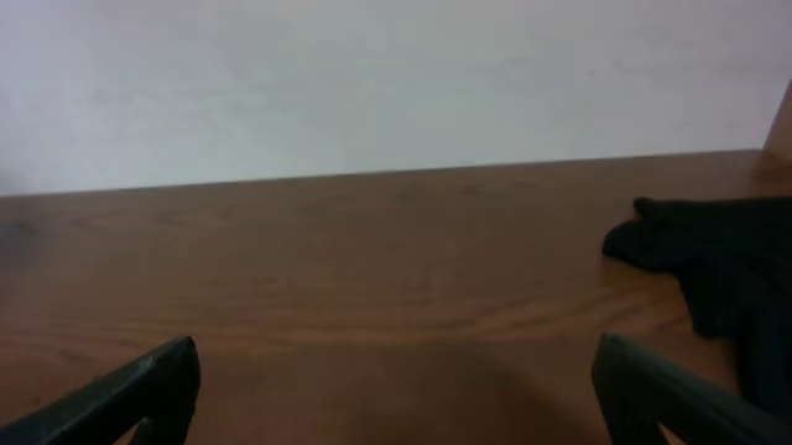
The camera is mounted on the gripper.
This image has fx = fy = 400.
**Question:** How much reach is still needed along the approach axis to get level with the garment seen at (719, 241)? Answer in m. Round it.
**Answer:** 0.26 m.

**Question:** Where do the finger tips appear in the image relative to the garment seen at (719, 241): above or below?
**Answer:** Below.

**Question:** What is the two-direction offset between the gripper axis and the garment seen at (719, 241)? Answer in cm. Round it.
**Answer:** 30 cm right and 10 cm down.

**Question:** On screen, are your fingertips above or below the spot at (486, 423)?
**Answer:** Above.

